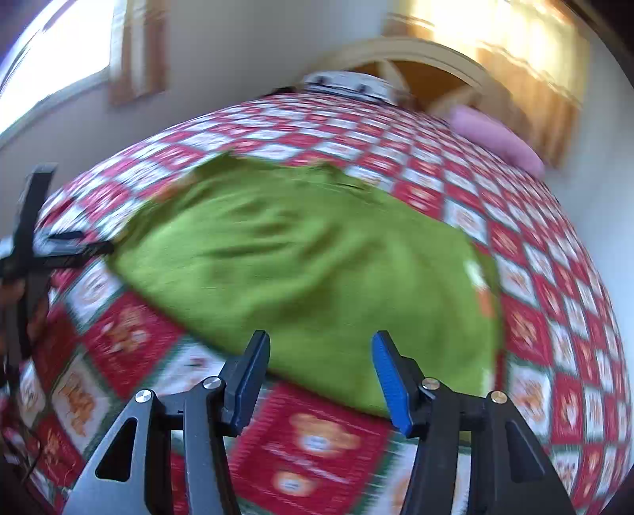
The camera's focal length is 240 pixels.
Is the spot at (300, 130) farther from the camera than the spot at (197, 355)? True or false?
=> True.
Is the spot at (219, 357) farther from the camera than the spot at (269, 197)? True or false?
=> False.
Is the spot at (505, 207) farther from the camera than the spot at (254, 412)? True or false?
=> True.
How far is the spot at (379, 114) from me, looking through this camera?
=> I'd say 860 millimetres.
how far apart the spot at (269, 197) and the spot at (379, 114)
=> Just about 870 millimetres.
